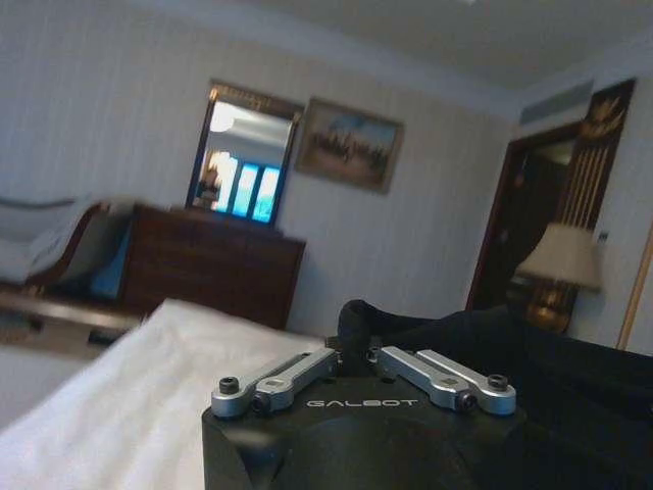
> Depth of the surface at <228, 216> from the viewer?
10.4 ft
> Give an estimate of the distance between the surface at <228, 216> and the surface at <138, 215>.
2.3 ft
> Between the surface at <138, 215> and the surface at <443, 86>, how much farther out is the latter?
2.5 ft
